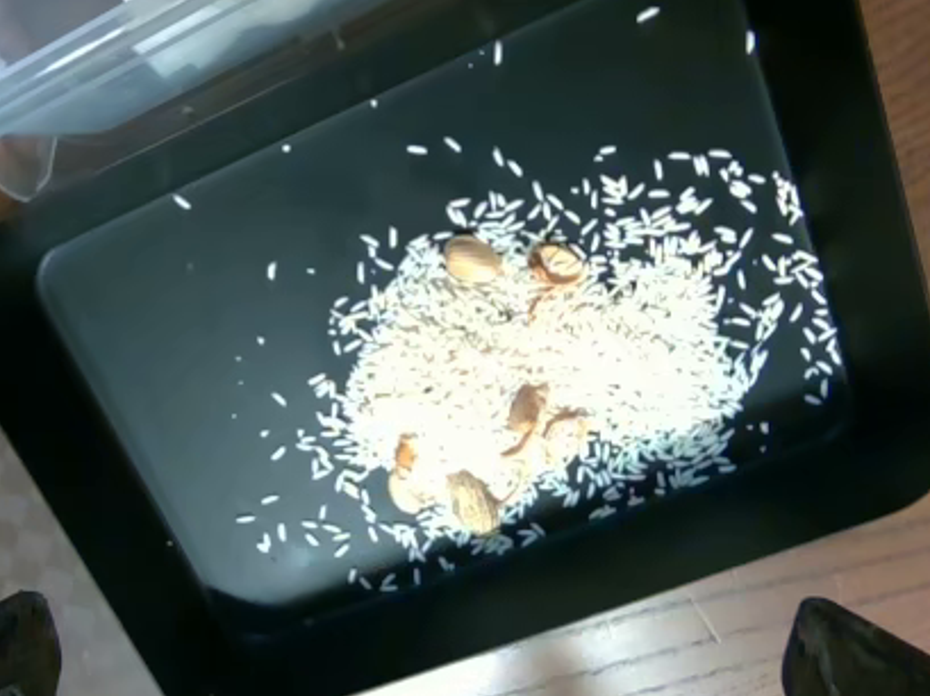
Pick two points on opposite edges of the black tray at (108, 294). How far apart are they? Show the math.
True size ~ 26.8 cm
Edges: (26, 462), (895, 172)
Size in pixels = sqrt((895 - 26)**2 + (462 - 172)**2) = 916 px
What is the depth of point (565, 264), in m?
0.242
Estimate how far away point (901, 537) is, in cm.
27.2
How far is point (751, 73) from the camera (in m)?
0.226
